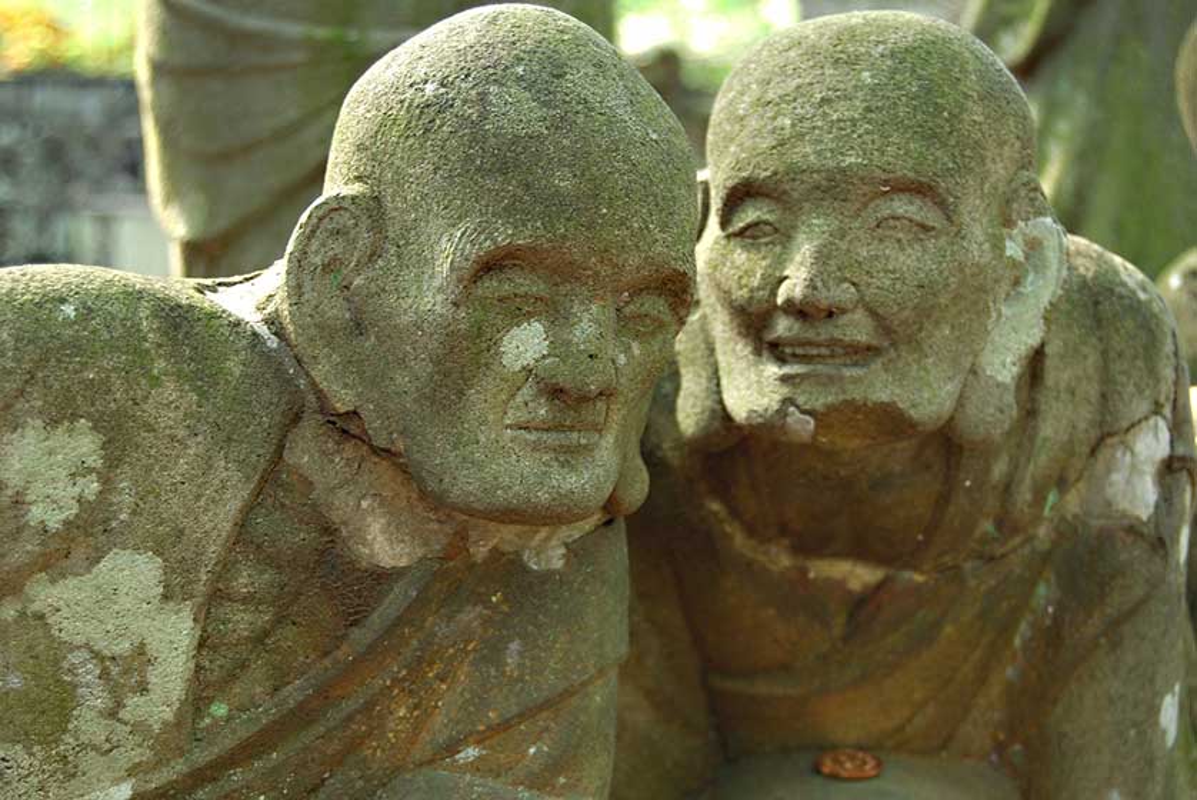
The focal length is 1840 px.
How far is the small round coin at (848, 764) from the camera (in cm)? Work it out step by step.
Edges: (813, 764), (883, 764)
Physical size ≈ 9.3 cm
Apparent size = 883 - 813 = 70 px
Distance from the camera = focal length · physical size / apparent size = 1840 · 9.3 / 70 = 244.5 cm
